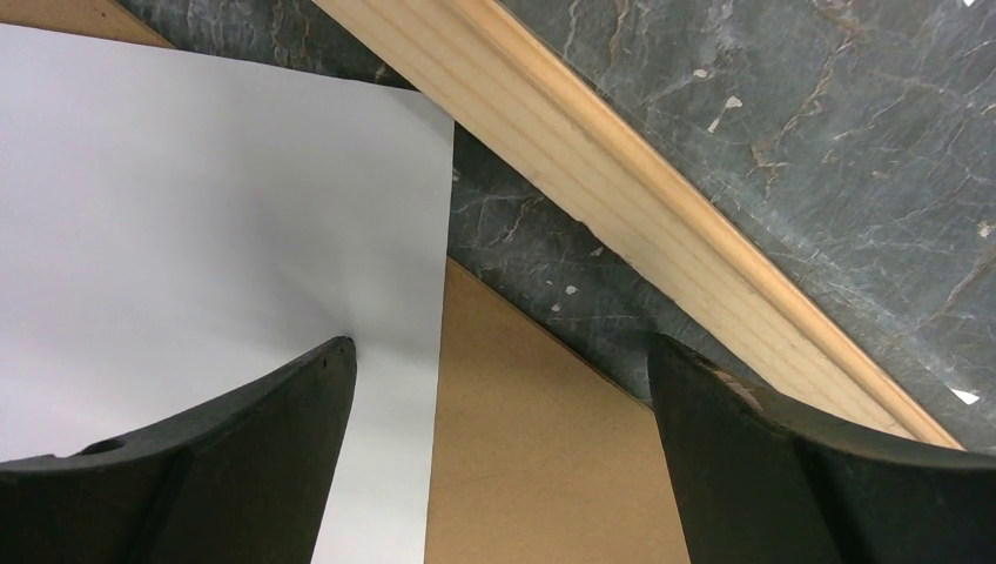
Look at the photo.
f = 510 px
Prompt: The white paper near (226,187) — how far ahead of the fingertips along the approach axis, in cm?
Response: around 2.2 centimetres

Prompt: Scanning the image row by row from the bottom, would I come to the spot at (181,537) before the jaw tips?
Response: yes

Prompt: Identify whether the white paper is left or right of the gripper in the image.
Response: left

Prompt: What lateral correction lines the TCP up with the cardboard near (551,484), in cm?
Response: right: 1.8 centimetres

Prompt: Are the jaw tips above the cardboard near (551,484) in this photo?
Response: yes

